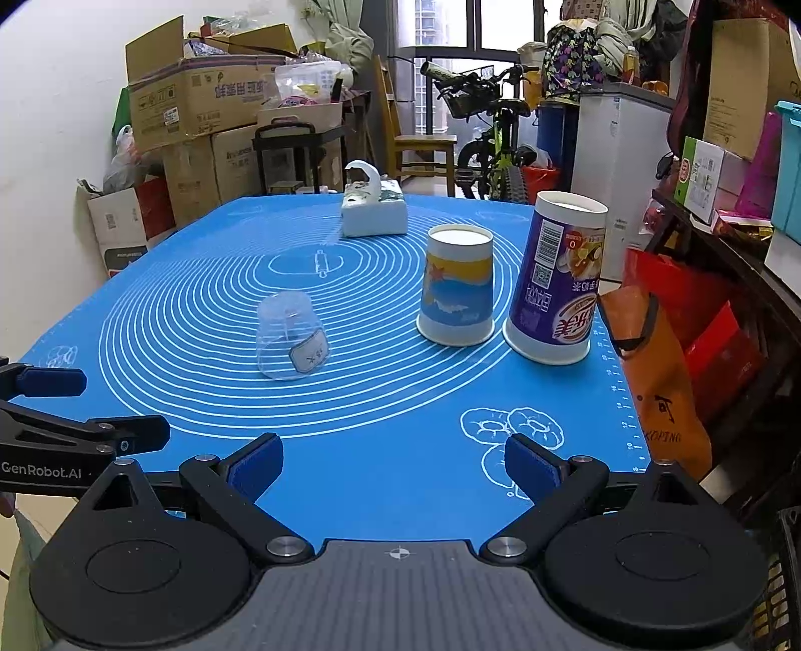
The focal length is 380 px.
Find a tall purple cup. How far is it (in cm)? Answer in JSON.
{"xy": [558, 278], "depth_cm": 25.0}
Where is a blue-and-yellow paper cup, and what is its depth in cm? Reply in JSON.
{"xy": [457, 286], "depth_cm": 27.9}
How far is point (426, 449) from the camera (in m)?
0.225
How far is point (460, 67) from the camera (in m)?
2.328
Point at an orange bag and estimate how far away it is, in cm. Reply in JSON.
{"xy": [656, 371], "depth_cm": 57.7}
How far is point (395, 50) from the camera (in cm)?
181.5
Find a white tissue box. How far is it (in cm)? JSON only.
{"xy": [374, 211], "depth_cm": 48.2}
